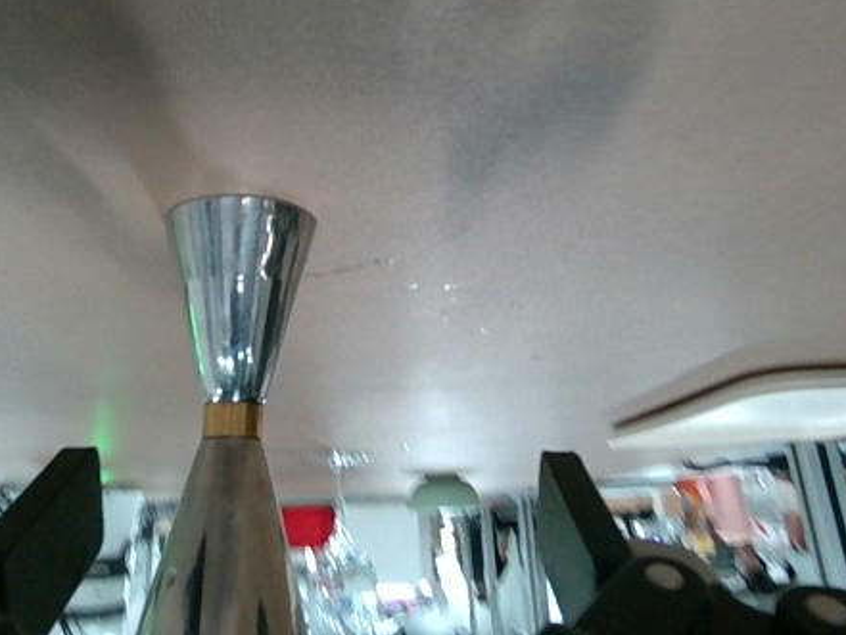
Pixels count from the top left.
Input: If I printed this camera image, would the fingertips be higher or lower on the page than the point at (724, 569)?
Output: higher
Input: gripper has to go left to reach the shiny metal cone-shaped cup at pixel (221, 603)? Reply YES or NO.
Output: YES
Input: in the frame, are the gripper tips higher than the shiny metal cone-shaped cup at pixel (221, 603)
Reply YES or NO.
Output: YES
